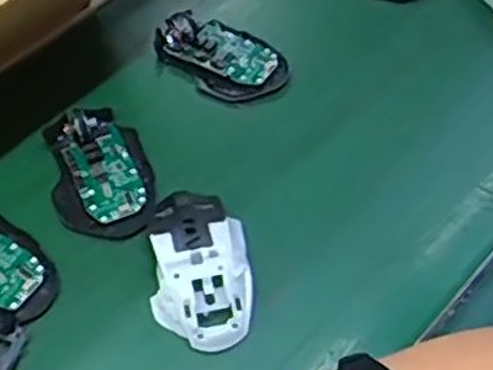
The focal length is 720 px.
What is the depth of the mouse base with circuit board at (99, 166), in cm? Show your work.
Endpoints: (99, 108), (99, 238)
Real size ~ 9.7 cm
Size in the image = 238 - 108 = 130 px
Distance from the camera = focal length * real size / size in the image = 720 * 9.7 / 130 = 53.7 cm
